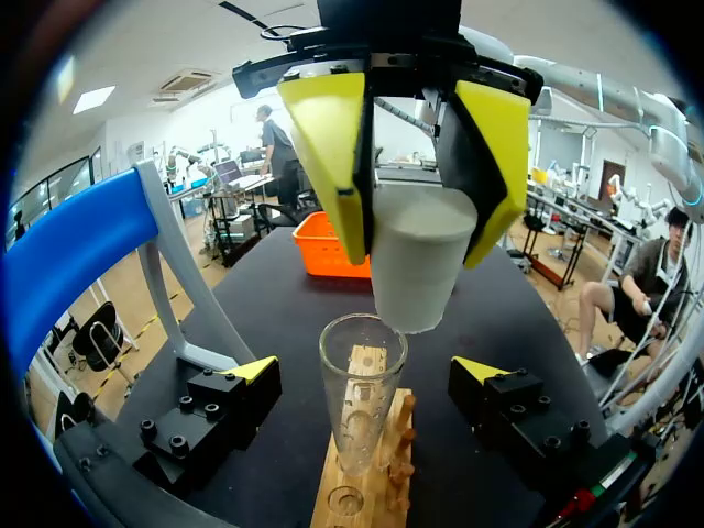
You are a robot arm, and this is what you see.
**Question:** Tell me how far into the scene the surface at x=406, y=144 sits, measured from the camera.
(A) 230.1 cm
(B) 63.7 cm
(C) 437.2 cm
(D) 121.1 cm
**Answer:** (C) 437.2 cm

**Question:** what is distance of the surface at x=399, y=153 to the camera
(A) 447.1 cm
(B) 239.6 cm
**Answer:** (A) 447.1 cm

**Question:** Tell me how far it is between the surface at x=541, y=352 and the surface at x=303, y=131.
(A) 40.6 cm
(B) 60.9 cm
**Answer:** (A) 40.6 cm

